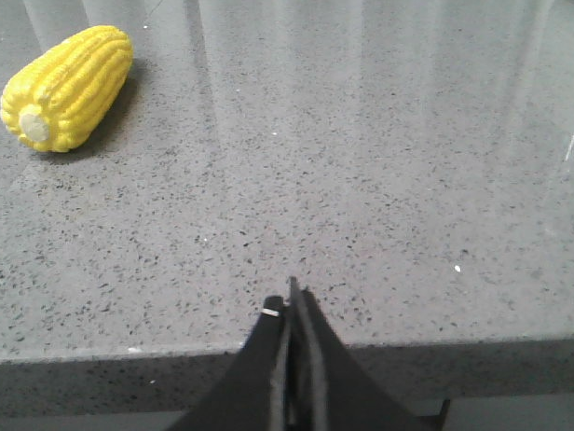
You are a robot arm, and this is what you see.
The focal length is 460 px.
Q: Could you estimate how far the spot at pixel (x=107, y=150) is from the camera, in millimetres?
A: 286
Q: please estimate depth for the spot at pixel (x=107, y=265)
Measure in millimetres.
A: 203
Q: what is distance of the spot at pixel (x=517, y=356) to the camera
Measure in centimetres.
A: 16.9
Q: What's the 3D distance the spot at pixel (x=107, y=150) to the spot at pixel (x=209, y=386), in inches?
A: 6.9
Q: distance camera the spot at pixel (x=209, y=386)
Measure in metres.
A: 0.173
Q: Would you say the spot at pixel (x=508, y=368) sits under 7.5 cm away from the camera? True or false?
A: false
